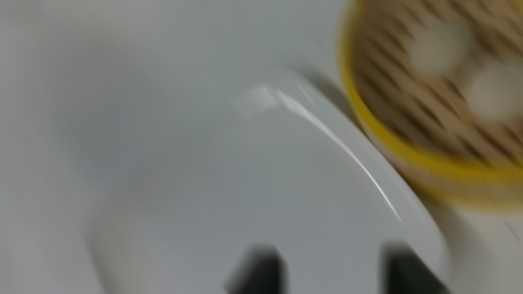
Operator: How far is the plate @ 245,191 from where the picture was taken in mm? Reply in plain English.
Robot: Depth: 489 millimetres.
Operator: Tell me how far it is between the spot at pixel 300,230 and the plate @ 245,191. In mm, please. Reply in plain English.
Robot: Best guess: 63 millimetres.
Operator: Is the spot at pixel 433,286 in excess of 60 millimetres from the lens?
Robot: Yes.
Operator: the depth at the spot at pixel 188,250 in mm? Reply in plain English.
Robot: 484 millimetres from the camera.
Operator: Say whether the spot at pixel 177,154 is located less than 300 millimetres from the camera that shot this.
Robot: No.
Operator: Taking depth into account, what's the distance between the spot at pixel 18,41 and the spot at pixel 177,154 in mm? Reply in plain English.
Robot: They're about 293 millimetres apart.
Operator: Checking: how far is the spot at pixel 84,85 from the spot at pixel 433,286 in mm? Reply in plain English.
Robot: About 576 millimetres, straight-line.
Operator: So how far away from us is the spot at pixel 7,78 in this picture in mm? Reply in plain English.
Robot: About 672 millimetres.
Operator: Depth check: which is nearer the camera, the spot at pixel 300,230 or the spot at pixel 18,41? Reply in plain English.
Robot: The spot at pixel 300,230 is closer.
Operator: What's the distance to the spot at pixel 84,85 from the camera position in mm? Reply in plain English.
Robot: The depth is 624 millimetres.
